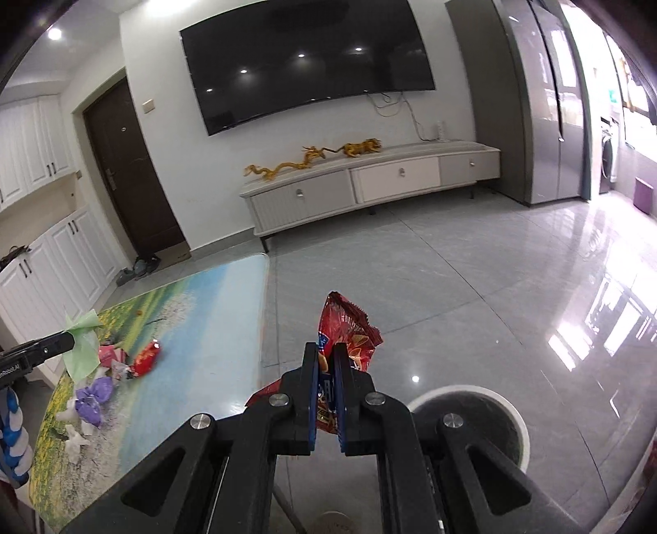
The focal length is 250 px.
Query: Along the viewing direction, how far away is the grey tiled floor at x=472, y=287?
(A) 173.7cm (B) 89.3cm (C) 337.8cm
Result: B
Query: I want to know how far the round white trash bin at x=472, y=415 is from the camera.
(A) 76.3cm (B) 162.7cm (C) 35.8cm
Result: C
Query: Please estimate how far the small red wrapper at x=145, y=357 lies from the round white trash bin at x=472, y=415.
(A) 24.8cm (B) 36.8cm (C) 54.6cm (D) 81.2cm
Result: C
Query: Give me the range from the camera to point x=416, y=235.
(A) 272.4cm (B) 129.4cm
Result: B
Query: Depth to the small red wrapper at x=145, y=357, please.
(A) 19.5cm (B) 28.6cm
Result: B
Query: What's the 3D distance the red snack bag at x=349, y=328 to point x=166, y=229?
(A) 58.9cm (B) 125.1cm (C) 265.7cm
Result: C
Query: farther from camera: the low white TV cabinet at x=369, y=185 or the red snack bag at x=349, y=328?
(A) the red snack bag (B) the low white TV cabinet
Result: B
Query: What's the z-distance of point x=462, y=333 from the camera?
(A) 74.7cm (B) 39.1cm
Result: A
